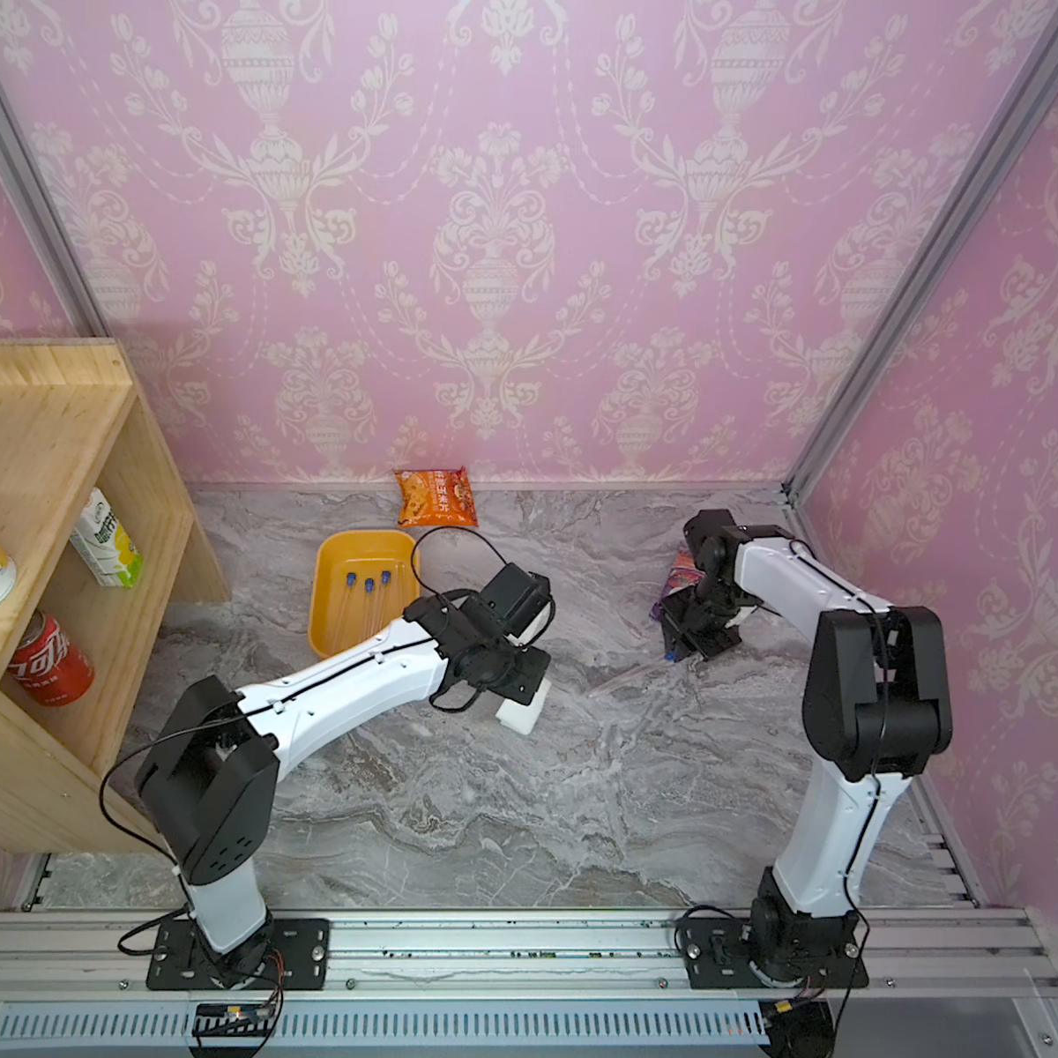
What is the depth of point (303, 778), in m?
0.891
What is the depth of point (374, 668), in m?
0.539
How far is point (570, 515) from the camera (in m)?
1.189
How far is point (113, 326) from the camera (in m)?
1.009
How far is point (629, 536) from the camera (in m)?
1.162
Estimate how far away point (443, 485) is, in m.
1.182
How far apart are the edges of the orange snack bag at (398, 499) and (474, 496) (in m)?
0.139
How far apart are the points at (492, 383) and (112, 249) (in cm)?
58.6
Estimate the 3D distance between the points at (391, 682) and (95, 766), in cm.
37.3
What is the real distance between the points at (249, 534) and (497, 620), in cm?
66.1
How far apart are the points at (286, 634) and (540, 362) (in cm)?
59.5
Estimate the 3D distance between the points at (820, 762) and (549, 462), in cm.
75.6
